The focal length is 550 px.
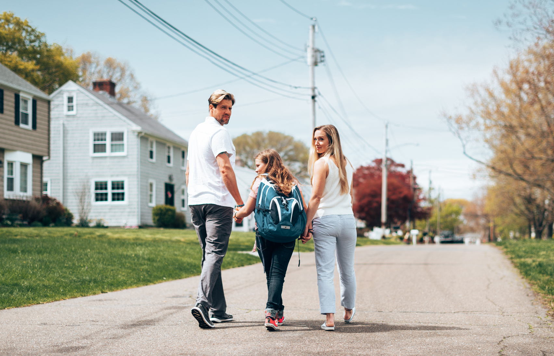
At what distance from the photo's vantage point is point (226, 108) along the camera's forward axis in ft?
18.2

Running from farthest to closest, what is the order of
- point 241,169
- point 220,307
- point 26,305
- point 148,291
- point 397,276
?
1. point 241,169
2. point 397,276
3. point 148,291
4. point 26,305
5. point 220,307

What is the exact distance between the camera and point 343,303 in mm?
5626

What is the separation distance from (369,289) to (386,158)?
37.2m

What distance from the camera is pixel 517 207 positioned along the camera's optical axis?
46323 mm

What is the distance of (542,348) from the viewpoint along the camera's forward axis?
14.5 feet

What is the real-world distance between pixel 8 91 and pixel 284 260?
2346cm

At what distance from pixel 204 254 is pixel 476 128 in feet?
78.3

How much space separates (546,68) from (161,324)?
20161 mm

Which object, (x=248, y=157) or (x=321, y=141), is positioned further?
(x=248, y=157)

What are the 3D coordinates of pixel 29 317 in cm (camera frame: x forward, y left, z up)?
(588, 261, -147)

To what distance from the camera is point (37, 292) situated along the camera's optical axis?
7574 millimetres

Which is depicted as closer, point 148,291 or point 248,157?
point 148,291

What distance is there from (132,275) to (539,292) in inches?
262

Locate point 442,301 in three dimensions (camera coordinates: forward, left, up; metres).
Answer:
(7.08, -2.16, -1.62)

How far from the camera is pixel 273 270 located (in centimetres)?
519

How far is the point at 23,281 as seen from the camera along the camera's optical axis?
8073 mm

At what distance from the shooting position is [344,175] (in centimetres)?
536

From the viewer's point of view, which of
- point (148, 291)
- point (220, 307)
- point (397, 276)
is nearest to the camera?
point (220, 307)

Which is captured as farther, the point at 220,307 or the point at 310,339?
the point at 220,307

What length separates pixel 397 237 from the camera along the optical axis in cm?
4641

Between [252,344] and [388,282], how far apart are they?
5.14m

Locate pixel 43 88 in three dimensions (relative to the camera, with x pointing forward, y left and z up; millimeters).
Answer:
(41704, 17270, 6625)
